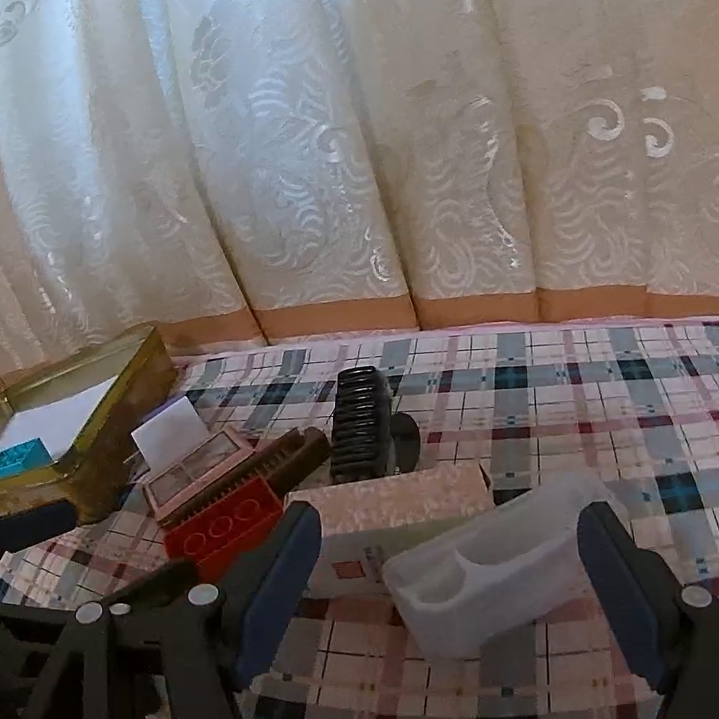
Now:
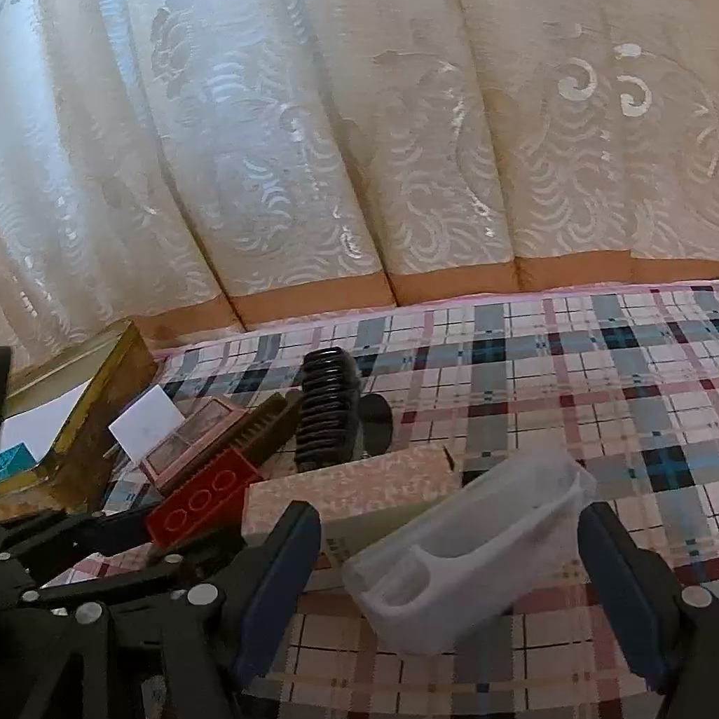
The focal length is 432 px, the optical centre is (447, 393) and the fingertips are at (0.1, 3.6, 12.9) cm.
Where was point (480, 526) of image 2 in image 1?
[518, 538]
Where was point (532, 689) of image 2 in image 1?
[554, 693]
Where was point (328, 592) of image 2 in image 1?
[357, 598]
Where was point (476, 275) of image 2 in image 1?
[499, 304]
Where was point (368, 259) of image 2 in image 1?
[395, 282]
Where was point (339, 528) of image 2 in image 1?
[377, 537]
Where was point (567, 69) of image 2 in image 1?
[596, 109]
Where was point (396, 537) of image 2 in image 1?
[439, 546]
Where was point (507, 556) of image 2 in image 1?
[539, 567]
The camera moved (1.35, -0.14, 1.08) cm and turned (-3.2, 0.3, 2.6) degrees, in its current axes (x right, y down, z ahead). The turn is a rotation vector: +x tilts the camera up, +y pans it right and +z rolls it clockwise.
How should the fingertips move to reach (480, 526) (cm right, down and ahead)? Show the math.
Same point in image 1: (518, 538)
Lens distortion: too large to triangulate
Depth: about 11.7 cm
Right of the camera = (x - centre x) * depth / focal length = (480 - 447) * 11.7 / 432 = 0.9 cm
Down from the camera = (y - centre y) * depth / focal length = (526 - 393) * 11.7 / 432 = 3.6 cm
From the fingertips = (right, down, depth) - fingertips = (0.9, 3.6, 11.7) - (0.1, 3.6, 12.9) = (0.8, 0.0, -1.2) cm
If I closed now, would that point be between the fingertips? yes
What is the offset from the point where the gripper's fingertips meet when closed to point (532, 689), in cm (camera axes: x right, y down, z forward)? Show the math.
Same point in image 1: (554, 693)
Lens distortion: too large to triangulate
Depth: about 11.6 cm
Right of the camera: about 2.8 cm
Down from the camera: about 9.8 cm
From the fingertips = (right, down, depth) - fingertips = (2.8, 9.8, 11.6) - (0.1, 3.6, 12.9) = (2.7, 6.2, -1.3) cm
If I closed now, would that point be between the fingertips? no
